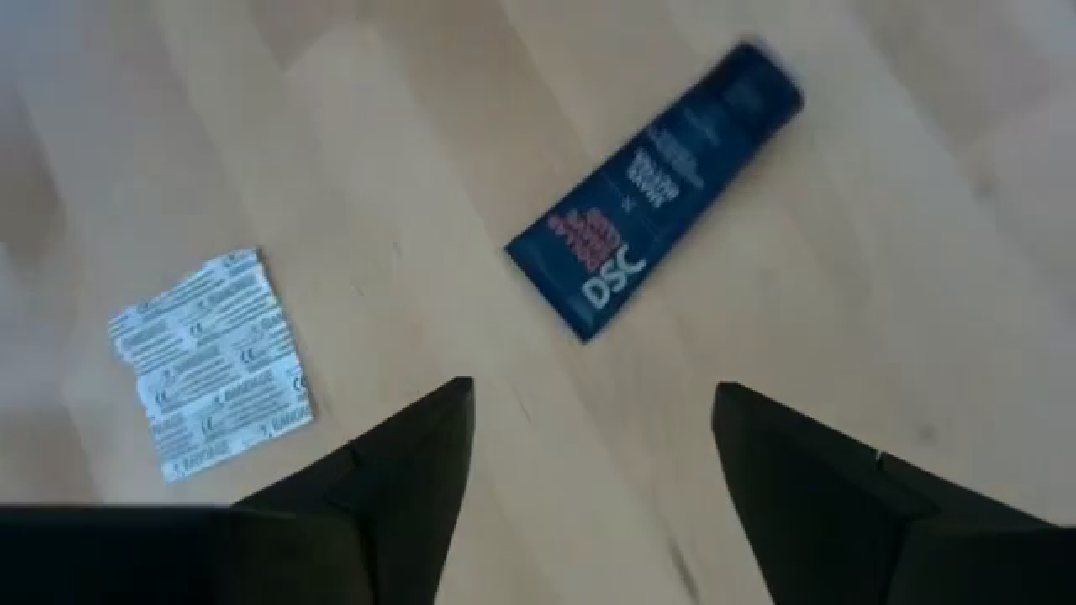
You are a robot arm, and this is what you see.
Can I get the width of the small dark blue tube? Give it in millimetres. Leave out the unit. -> 33
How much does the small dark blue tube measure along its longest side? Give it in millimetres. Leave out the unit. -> 101
